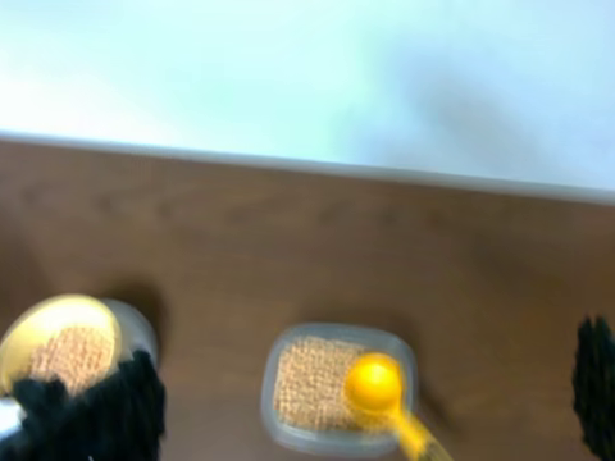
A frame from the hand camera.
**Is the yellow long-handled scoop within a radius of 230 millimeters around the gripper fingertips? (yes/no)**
no

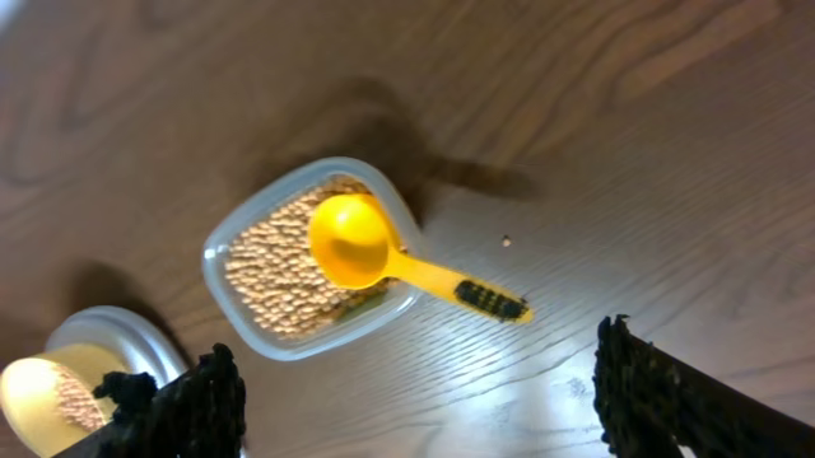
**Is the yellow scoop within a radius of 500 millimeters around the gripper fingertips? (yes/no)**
yes

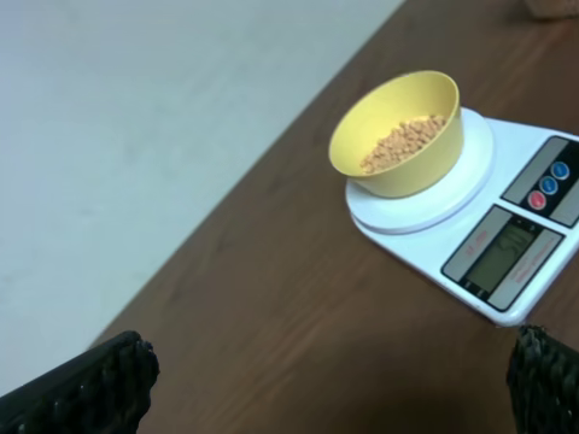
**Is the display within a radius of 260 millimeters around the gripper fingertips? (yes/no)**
yes

